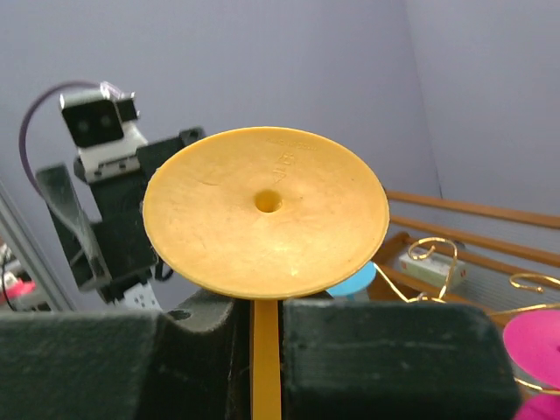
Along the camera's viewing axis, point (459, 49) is thirty inches out.
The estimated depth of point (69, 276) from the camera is thirty-one inches.
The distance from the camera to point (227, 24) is thirty inches.
